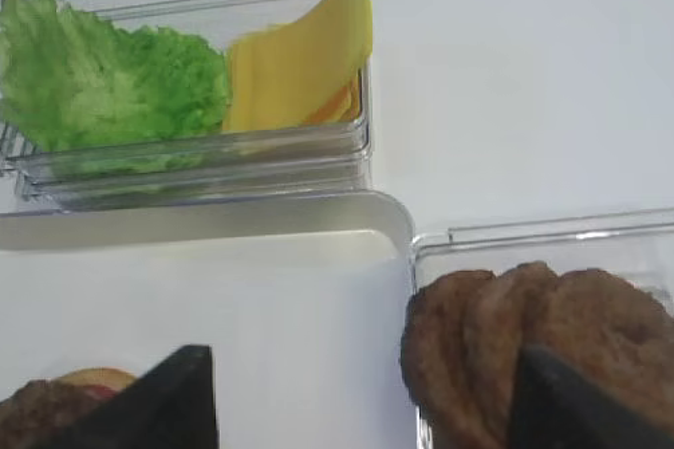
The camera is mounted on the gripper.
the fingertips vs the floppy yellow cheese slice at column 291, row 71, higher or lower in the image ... Lower.
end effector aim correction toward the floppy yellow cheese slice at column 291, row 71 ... Left: 4.1cm and up: 3.0cm.
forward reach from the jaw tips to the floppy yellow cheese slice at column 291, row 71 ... 28.8cm.
